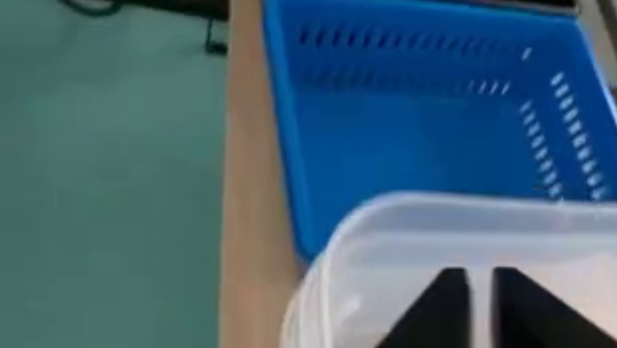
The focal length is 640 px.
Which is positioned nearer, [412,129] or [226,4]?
[412,129]

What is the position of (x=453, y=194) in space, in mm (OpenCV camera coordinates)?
(68, 10, 294)

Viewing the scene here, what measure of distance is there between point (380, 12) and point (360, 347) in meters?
0.147

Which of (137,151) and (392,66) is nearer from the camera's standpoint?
(392,66)

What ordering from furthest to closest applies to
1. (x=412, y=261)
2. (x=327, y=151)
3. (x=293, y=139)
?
(x=327, y=151), (x=293, y=139), (x=412, y=261)

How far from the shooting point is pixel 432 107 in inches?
12.28

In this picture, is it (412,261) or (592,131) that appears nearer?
(412,261)

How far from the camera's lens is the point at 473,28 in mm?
280

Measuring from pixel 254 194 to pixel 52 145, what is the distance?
20.2cm

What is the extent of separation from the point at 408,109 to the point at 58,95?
0.822 ft

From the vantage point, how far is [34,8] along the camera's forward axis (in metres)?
0.479

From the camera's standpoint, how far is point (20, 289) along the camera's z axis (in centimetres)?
39.0

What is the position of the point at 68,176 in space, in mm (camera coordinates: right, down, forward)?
(-142, 2, 427)

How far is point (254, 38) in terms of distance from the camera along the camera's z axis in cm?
32.5

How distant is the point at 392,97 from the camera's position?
12.19 inches

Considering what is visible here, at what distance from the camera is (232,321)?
25.6 cm

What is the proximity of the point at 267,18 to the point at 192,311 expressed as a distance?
0.215m

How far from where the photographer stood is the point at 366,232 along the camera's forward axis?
178 mm

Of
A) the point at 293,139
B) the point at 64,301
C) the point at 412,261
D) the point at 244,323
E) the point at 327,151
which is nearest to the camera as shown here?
the point at 412,261

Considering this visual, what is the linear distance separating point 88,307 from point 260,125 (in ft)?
0.549

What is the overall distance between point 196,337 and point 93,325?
0.182ft

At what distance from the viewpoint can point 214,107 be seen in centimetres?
47.6

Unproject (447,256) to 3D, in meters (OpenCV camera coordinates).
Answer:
(0.044, 0.026, 0.197)
